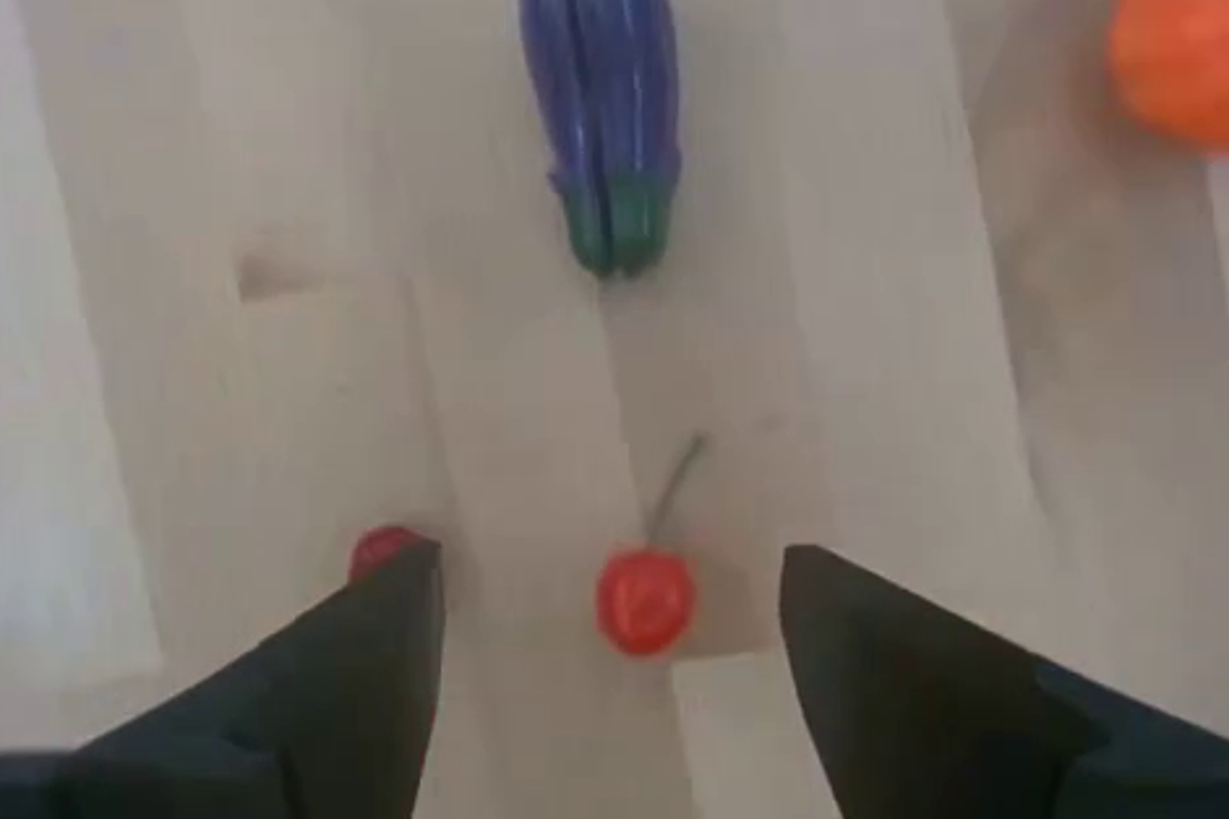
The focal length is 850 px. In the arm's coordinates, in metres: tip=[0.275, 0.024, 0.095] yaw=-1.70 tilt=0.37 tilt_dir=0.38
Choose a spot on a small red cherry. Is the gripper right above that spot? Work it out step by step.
Small red cherry: at (643, 603)
Spot straight below the gripper: (666, 511)
Offset right in the picture ≈ -0.004 m
Offset up in the picture ≈ -0.020 m
Picture right, in the arm's axes = (cos(yaw), sin(yaw)) = (cos(-1.70), sin(-1.70)) = (-0.129, -0.992)
Picture up, in the arm's axes = (-sin(yaw), cos(yaw)) = (0.992, -0.129)
Move = offset right × picture right + offset up × picture up = -0.004 × (-0.129, -0.992) + (-0.020) × (0.992, -0.129) = (-0.019, 0.007) m
Target = tip + move = (0.275, 0.024) + (-0.019, 0.007) = (0.256, 0.031) m
Length of the move = √((-0.019)² + 0.007²) = 0.02025 m
Lined up (within 0.02 m)? 0.02025 ≥ 0.02, so no
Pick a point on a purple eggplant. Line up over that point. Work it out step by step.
Purple eggplant: at (601, 113)
Spot straight below the gripper: (666, 511)
Offset right in the picture ≈ -0.012 m
Offset up in the picture ≈ 0.088 m
Picture right, in the arm's axes = (cos(yaw), sin(yaw)) = (cos(-1.70), sin(-1.70)) = (-0.129, -0.992)
Picture up, in the arm's axes = (-sin(yaw), cos(yaw)) = (0.992, -0.129)
Move = offset right × picture right + offset up × picture up = -0.012 × (-0.129, -0.992) + 0.088 × (0.992, -0.129) = (0.089, 0.001) m
Target = tip + move = (0.275, 0.024) + (0.089, 0.001) = (0.364, 0.025) m
Length of the move = √(0.089² + 0.001²) = 0.089 m
Lined up before moving (within 0.02 m)? 0.089 ≥ 0.02, so no
